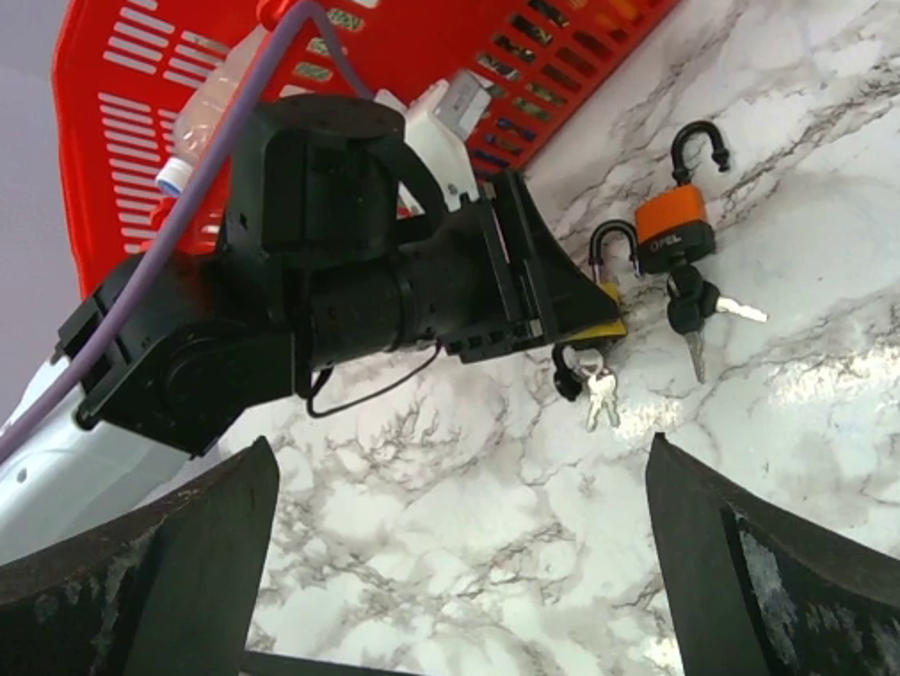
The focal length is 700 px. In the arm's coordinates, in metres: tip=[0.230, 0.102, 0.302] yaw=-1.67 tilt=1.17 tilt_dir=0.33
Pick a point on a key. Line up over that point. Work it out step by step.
Key: at (600, 385)
Spot straight below the gripper: (880, 455)
Error right in the picture ≈ -0.172 m
Error up in the picture ≈ 0.049 m
Picture right, in the arm's axes = (cos(yaw), sin(yaw)) = (cos(-1.67), sin(-1.67)) = (-0.099, -0.995)
Picture up, in the arm's axes = (-sin(yaw), cos(yaw)) = (0.995, -0.099)
Move = error right × picture right + error up × picture up = -0.172 × (-0.099, -0.995) + 0.049 × (0.995, -0.099) = (0.066, 0.166) m
Target = tip + move = (0.230, 0.102) + (0.066, 0.166) = (0.296, 0.268) m
Distance to move = √(0.066² + 0.166²) = 0.179 m
Lined up before the move (within 0.02 m)? 0.179 ≥ 0.02, so no
